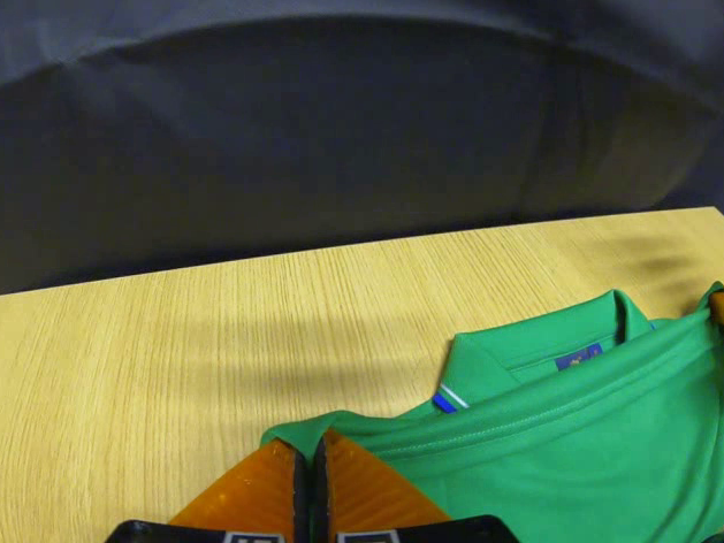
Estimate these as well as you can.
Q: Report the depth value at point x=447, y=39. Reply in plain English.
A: 16.6 cm, roughly.
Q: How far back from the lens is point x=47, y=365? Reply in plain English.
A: It's 18.6 cm away.
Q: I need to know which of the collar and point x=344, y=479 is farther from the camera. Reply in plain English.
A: The collar sits farther back.
